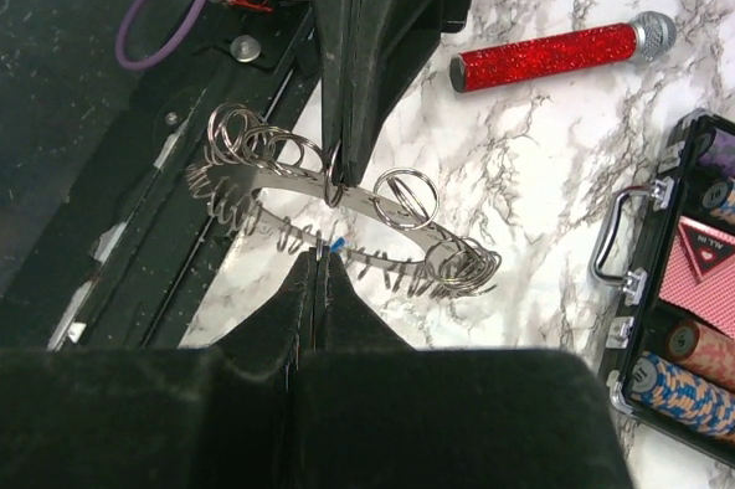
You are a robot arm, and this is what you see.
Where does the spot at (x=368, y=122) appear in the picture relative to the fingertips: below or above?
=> Above.
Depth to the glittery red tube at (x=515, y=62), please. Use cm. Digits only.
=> 47
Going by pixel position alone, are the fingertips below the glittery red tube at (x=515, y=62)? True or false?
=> True.
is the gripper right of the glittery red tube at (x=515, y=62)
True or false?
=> False.
